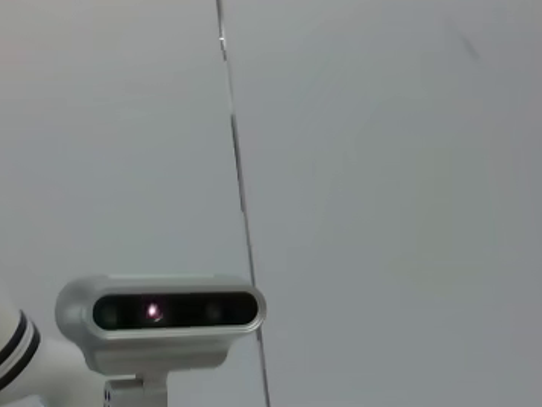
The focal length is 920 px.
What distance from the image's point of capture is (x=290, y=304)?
0.853m

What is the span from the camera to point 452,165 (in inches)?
34.84

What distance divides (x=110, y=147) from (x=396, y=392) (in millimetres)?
350

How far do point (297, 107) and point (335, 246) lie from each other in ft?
0.444

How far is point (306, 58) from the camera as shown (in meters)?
0.871

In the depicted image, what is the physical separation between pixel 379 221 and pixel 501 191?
0.126 metres

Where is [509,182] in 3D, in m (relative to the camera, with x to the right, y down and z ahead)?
(0.232, -0.021, 0.892)

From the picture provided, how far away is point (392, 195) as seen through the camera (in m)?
0.874

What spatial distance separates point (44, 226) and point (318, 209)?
0.249m

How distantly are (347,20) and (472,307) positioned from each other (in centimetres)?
29.9

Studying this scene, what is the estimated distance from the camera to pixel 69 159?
0.833 metres

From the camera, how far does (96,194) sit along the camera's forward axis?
32.86 inches

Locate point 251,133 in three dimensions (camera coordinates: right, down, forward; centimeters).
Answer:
(-1.8, -6.5, 85.9)

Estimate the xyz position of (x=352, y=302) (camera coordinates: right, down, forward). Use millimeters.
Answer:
(77, 93, 862)

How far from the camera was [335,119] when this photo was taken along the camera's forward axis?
87.1cm

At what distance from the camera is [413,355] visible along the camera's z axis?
86.7 centimetres

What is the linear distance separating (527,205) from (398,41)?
0.202 metres

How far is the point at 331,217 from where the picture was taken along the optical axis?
86.4 centimetres
